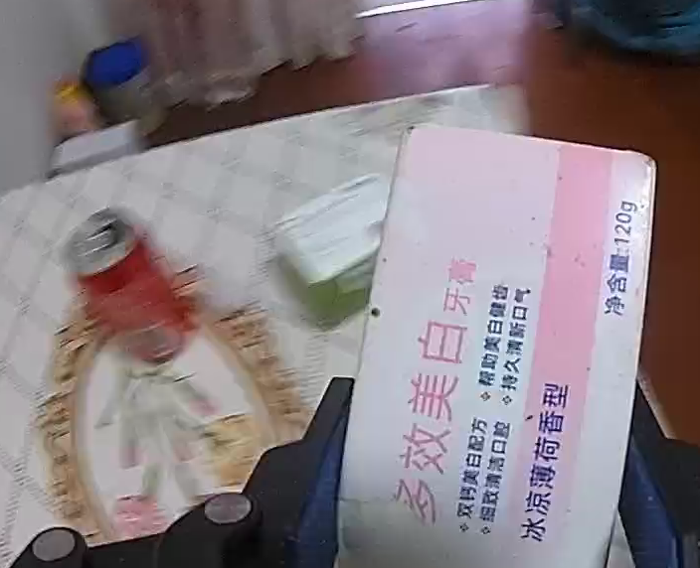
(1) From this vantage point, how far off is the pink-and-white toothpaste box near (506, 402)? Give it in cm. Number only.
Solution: 9.0
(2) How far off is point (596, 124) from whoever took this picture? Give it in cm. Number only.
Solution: 117.1
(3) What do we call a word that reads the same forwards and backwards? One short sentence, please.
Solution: A word that reads the same in both directions is called a palindrome.
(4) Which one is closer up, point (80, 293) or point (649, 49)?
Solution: point (80, 293)
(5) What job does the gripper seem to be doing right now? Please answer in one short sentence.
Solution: It seems to be picking up or moving a toothpaste box over a table.
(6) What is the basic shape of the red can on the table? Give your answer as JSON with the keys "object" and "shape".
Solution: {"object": "red can", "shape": "cylinder"}
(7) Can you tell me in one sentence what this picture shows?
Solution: A dark gripper holds a pink and white box with Chinese writing above a table with a patterned cover, where a red can and a green and white item also sit.
